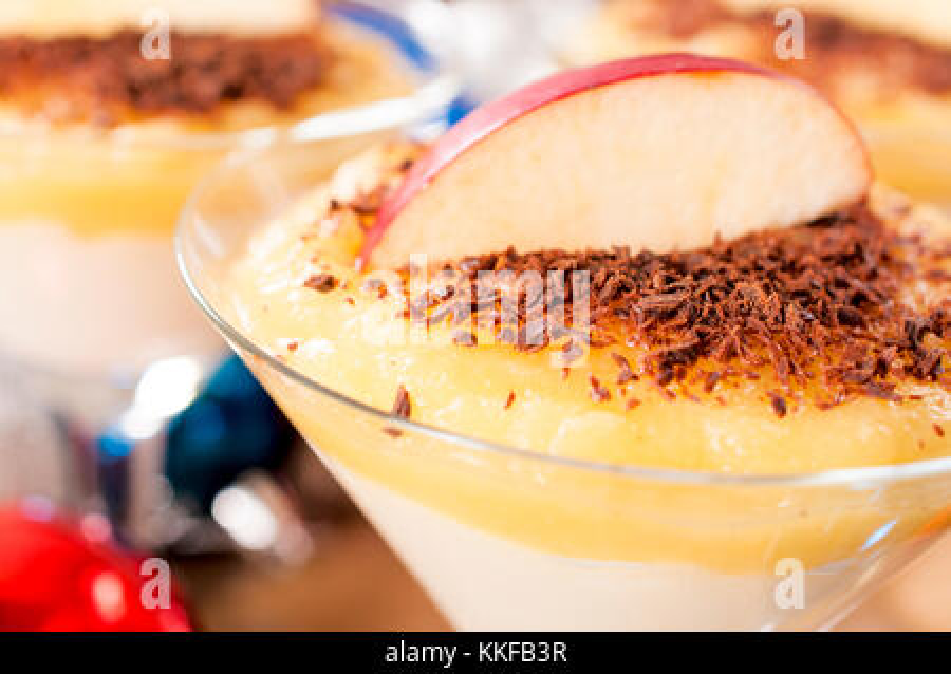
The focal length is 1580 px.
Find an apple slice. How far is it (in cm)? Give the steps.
Location: (626, 165)
Endpoints: (381, 208), (854, 132)
Apparent size = sqrt((854 - 381)^2 + (208 - 132)^2) = 479 px
Actual size: about 5.8 cm
Depth = focal length * actual size / apparent size = 1580 * 5.8 / 479 = 19.1 cm
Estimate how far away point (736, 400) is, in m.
0.170
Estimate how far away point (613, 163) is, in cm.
19.1
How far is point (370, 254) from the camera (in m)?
0.193
